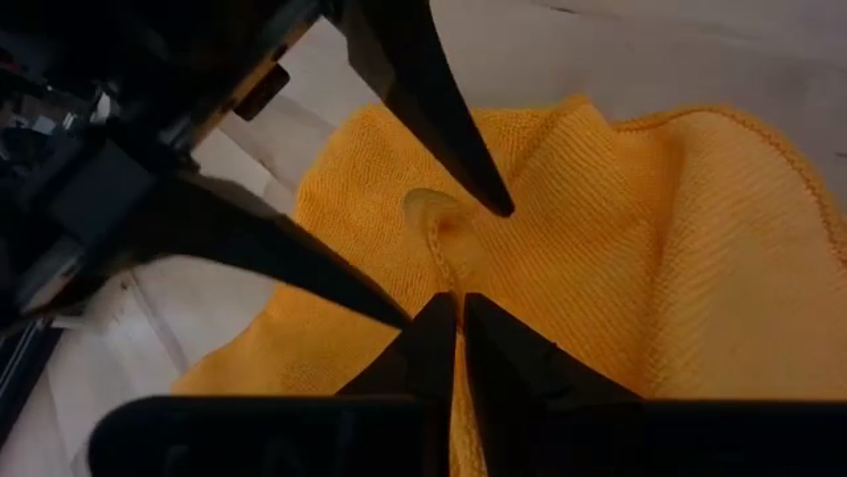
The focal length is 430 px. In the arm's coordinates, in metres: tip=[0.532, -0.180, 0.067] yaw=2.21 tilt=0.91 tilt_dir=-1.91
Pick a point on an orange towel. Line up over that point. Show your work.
Orange towel: pixel (663, 259)
Going straight down, the gripper lands at: (552, 343)
Offset right in the image ≈ 0.045 m
Offset up in the image ≈ 0.013 m
Image right, in the arm's axes = (cos(yaw), sin(yaw)) = (cos(2.21), sin(2.21)) = (-0.597, 0.803)
Image up, in the arm's axes = (-sin(yaw), cos(yaw)) = (-0.803, -0.597)
Move = offset right × image right + offset up × image up = 0.045 × (-0.597, 0.803) + 0.013 × (-0.803, -0.597) = (-0.037, 0.028) m
Goal = tip + move = (0.532, -0.180) + (-0.037, 0.028) = (0.495, -0.152) m
Distance to move = √((-0.037)² + 0.028²) = 0.046 m
Lined up before the move (within 0.02 m)? 0.046 ≥ 0.02, so no
